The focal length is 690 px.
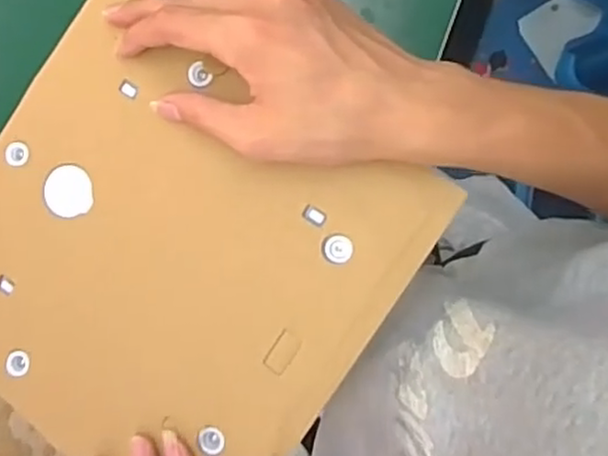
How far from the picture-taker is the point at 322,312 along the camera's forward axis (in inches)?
12.76

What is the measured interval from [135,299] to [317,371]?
0.321ft

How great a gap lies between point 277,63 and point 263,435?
170 mm

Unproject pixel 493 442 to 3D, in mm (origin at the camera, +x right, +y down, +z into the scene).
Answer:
(68, 78, 271)

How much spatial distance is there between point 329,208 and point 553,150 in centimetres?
10.2

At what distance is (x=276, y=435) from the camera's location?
327 millimetres

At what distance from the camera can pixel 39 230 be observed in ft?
1.15

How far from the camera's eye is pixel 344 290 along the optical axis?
324mm

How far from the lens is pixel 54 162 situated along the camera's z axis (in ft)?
1.14

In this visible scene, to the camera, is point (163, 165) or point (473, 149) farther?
point (163, 165)

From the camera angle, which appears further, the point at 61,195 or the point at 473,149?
the point at 61,195

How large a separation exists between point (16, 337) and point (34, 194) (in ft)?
0.25

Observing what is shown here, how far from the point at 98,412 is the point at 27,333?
56 millimetres

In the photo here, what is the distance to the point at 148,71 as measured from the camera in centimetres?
34.1

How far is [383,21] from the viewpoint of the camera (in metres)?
0.67

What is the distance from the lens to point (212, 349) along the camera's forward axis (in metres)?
0.34

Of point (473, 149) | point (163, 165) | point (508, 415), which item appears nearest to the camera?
point (508, 415)

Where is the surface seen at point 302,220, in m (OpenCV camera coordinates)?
(-0.001, -0.004, 0.328)

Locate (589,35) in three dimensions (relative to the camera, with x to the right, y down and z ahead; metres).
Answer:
(0.518, -0.356, 1.292)

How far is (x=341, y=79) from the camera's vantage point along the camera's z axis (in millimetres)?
291

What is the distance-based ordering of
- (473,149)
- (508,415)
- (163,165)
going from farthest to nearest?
(163,165)
(473,149)
(508,415)

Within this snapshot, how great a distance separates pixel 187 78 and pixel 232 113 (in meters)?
0.04
